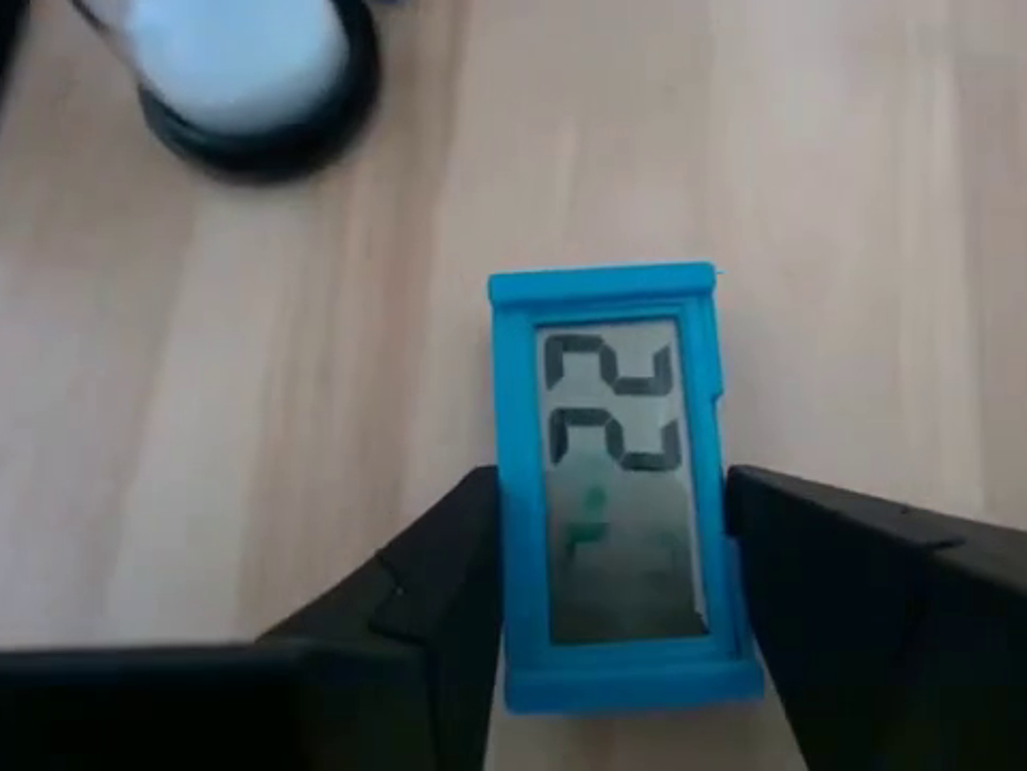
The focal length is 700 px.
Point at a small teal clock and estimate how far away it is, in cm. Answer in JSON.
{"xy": [623, 482], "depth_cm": 10.2}
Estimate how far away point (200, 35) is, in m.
0.109
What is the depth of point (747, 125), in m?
0.128
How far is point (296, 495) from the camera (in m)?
0.115
